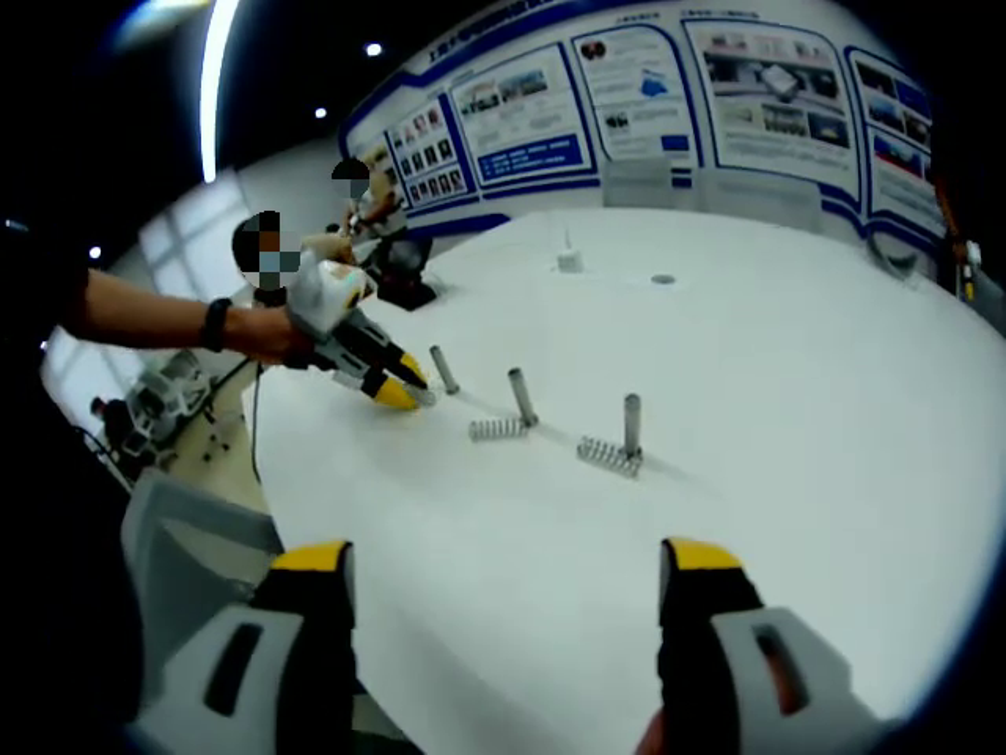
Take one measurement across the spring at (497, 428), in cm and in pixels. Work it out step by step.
True size ≈ 5.4 cm
Edge pixels: (468, 432), (526, 426)
Size in the image = √((526 - 468)² + (432 - 426)²) = 58 px
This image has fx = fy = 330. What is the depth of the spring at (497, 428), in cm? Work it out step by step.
Depth = focal length × true size / size in the image = 330 × 5.4 / 58 = 30.7 cm
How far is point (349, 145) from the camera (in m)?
3.170
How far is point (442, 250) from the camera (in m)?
3.507
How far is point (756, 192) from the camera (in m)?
0.623
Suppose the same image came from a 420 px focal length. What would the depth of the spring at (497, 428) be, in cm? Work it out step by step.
Depth = focal length × true size / size in the image = 420 × 5.4 / 58 = 39.1 cm
